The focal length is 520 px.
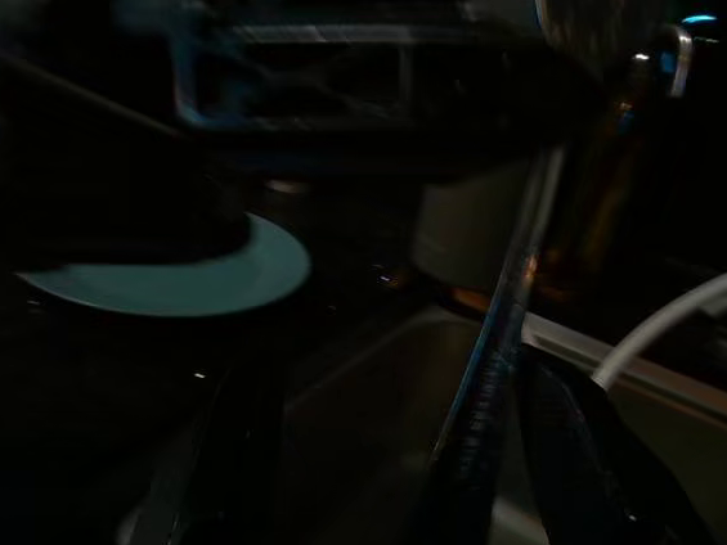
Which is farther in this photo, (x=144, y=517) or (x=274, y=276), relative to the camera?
(x=274, y=276)

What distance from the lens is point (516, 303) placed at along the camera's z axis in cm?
11.3

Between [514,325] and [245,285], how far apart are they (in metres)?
0.290

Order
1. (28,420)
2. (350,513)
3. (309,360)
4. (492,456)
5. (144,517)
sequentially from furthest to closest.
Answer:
(350,513) → (309,360) → (28,420) → (492,456) → (144,517)

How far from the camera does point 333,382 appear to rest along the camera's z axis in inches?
13.94

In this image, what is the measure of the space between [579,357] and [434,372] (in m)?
0.121

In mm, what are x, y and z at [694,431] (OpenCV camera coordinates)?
(253, 122, 395)

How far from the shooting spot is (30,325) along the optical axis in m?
0.292

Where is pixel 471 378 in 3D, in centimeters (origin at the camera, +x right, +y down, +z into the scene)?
(2.1, 2.1, 10.2)

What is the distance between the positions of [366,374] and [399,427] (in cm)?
9.8

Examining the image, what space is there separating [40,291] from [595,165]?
0.420m

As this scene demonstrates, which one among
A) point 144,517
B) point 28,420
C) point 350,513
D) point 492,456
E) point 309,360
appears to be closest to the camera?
point 144,517

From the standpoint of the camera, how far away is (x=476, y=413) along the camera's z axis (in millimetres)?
92

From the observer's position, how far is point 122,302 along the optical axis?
0.310 metres

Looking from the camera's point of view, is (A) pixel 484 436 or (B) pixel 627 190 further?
(B) pixel 627 190

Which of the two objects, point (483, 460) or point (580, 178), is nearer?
point (483, 460)

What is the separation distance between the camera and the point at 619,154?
1.378ft

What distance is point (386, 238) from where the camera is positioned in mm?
537

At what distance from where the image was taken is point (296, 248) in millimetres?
429

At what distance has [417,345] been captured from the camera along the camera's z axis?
44.2 centimetres

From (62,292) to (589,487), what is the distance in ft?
1.023

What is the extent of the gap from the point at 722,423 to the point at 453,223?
0.254 meters

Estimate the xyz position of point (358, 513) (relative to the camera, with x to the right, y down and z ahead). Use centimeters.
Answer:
(-0.4, 20.4, 43.4)
